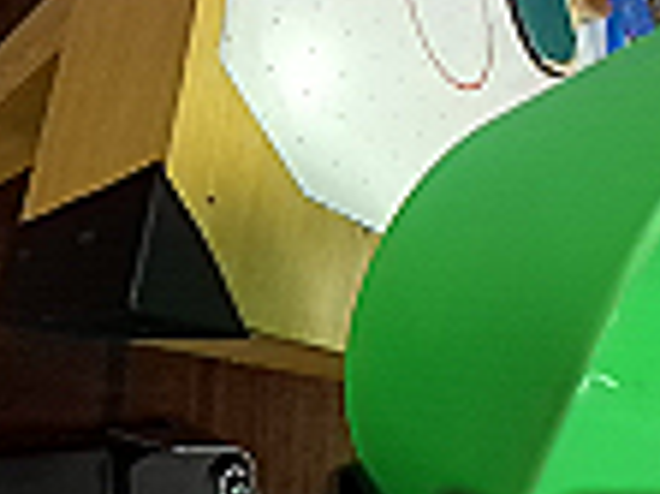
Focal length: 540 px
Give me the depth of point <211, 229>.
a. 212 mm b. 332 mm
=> a.
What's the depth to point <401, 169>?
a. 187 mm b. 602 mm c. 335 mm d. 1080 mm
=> c.
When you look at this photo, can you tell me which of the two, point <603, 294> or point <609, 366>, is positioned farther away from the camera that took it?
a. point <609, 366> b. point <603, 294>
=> a.
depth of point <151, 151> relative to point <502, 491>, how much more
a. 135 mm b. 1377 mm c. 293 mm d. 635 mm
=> a.
